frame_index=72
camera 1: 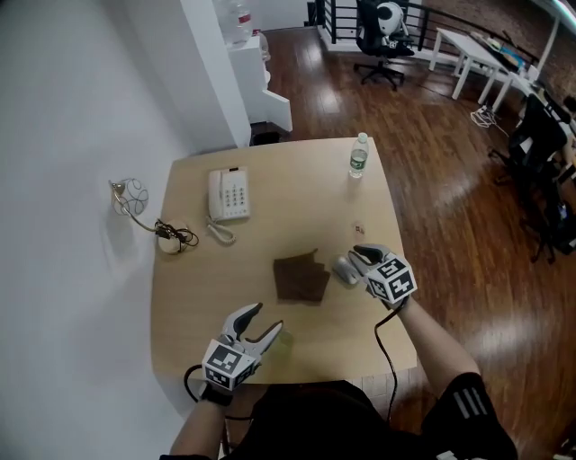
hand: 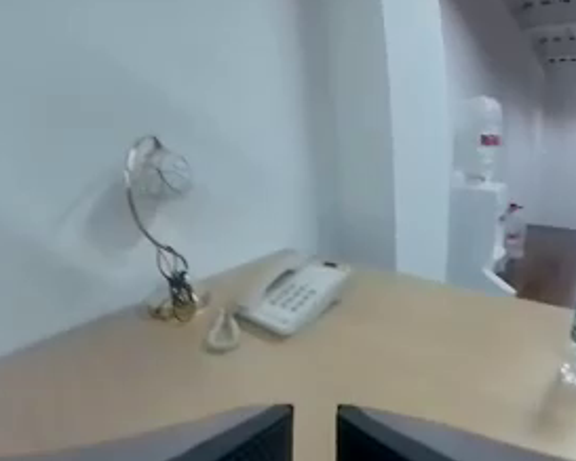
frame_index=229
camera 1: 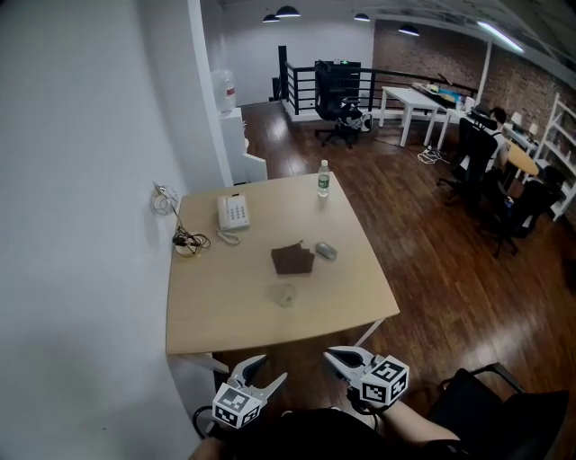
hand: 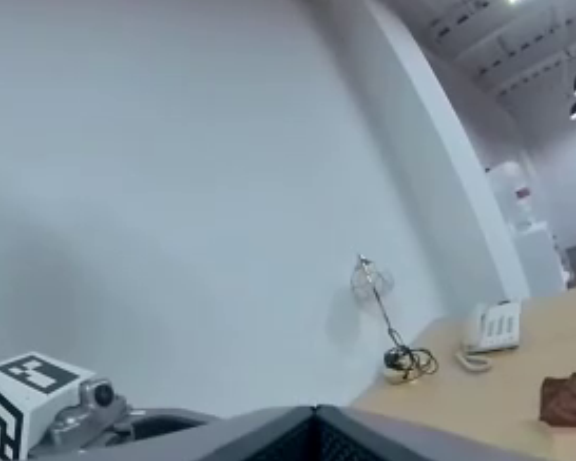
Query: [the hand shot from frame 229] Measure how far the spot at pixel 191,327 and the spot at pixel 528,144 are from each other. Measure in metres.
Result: 6.09 meters
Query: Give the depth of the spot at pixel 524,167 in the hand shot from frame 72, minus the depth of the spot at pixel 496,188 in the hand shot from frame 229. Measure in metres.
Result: 1.82 meters
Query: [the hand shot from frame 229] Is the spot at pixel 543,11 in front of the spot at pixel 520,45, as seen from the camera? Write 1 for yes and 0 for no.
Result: 1
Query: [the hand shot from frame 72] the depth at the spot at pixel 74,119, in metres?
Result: 0.64 meters
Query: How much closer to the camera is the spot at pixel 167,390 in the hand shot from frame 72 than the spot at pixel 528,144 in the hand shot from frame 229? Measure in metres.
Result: 4.12 meters
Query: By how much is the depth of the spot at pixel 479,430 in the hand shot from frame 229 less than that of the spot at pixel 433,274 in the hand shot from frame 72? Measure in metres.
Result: 0.94 meters
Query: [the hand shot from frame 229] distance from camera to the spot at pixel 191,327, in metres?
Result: 0.66 meters
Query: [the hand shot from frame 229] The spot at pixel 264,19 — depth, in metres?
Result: 1.29 meters
